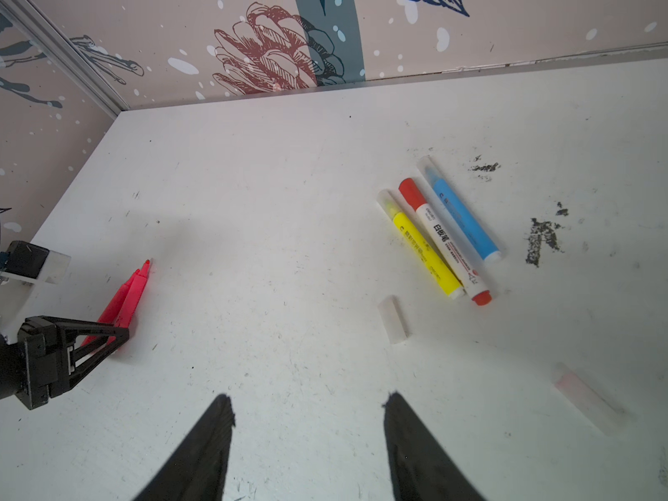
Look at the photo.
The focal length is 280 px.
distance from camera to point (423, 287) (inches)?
11.2 in
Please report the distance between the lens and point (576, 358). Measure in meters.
0.234 m
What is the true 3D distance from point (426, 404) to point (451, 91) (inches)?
13.9 in
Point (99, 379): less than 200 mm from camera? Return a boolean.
false
